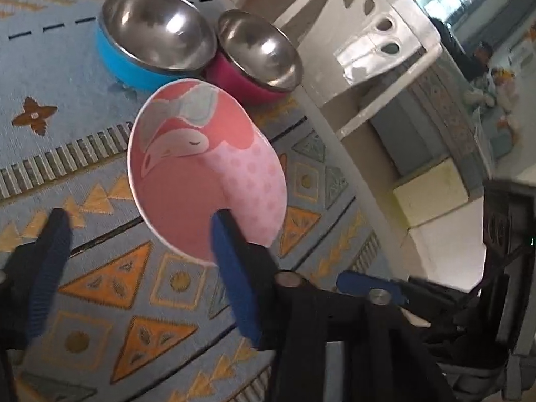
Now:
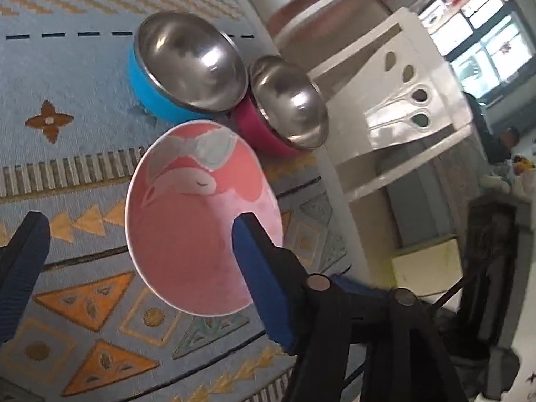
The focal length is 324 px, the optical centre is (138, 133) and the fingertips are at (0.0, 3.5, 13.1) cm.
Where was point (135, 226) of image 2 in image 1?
[141, 195]
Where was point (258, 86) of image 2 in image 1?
[227, 41]
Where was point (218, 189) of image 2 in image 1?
[211, 145]
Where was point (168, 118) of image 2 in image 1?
[148, 87]
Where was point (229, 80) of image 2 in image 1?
[197, 41]
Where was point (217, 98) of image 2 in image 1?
[190, 59]
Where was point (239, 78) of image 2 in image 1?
[207, 37]
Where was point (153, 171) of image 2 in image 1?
[146, 139]
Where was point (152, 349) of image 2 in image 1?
[187, 313]
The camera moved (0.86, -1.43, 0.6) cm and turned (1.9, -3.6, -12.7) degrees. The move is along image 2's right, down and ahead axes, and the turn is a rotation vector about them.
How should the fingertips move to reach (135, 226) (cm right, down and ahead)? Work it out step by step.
Match in image 1: (141, 195)
Lens distortion: too large to triangulate
Depth ≈ 23.4 cm
Right of the camera ≈ -0.2 cm
Down from the camera ≈ 6.9 cm
Offset = (right, down, depth) − fingertips = (-0.2, 6.9, 23.4) − (0.0, 3.5, 13.1) = (-0.2, 3.4, 10.3) cm
Between the fingers? no
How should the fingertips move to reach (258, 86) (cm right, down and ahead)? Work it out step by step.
Match in image 1: (227, 41)
Lens distortion: too large to triangulate
Depth ≈ 33.4 cm
Right of the camera ≈ 13.1 cm
Down from the camera ≈ -5.1 cm
Offset = (right, down, depth) − fingertips = (13.1, -5.1, 33.4) − (0.0, 3.5, 13.1) = (13.1, -8.6, 20.3) cm
Between the fingers? no
